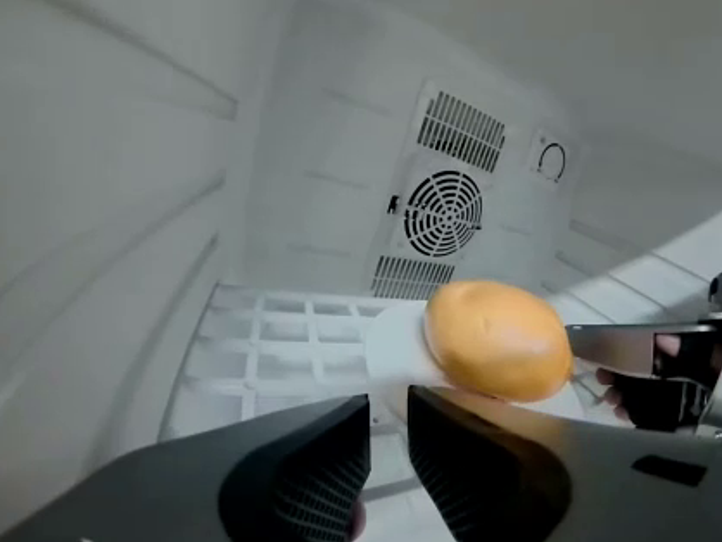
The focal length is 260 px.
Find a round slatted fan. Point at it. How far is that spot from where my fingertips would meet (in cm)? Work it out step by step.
Where the fingertips would meet: pixel (411, 379), depth: about 11.0 cm
Round slatted fan: pixel (446, 204), depth: about 22.0 cm
Ahead = object depth - fingertip depth = 22.0 - 11.0 = 11.0 cm
Right of the fingertips: about 3.8 cm
Down from the fingertips: about -10.2 cm
Straight-line distance = sqrt(ahead^2 + right^2 + down^2) = sqrt(11.0^2 + 3.8^2 + (-10.2)^2) = 15.5 cm
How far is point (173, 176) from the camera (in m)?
0.07
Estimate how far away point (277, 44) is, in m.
0.13
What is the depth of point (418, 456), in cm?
9.6
